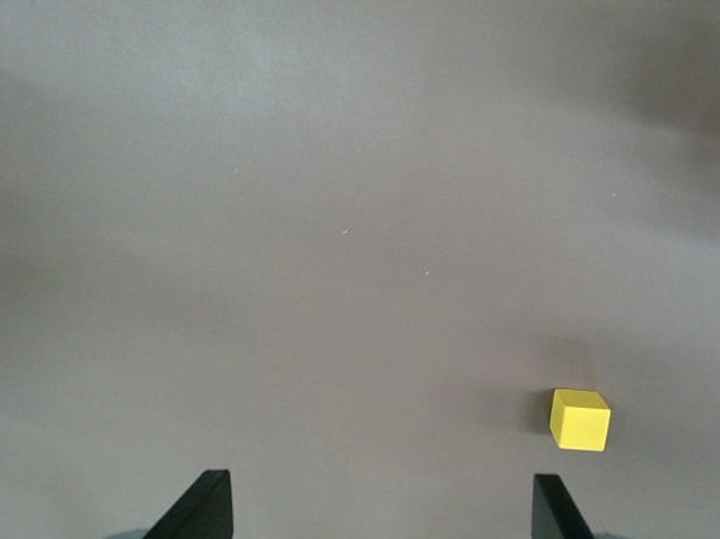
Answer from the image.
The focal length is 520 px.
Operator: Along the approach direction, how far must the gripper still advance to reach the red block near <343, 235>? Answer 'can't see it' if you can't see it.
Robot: can't see it
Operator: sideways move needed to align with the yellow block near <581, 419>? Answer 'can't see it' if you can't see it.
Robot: 18.5 centimetres right
